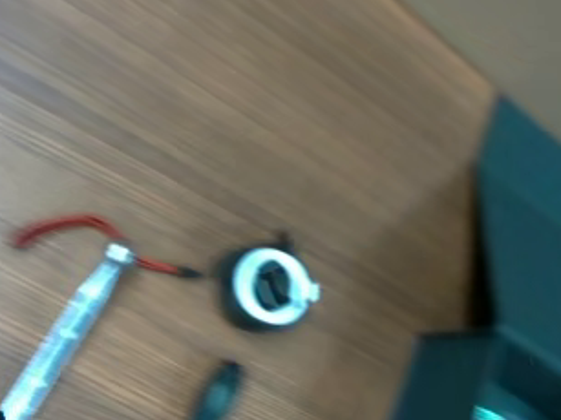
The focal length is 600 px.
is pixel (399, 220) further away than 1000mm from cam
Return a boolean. False
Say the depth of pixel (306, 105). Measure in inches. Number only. 17.4
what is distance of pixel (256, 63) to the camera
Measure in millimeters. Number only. 431
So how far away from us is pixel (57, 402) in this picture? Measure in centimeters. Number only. 32.5
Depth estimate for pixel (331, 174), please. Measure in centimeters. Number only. 43.9
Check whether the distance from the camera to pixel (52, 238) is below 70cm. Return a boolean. True
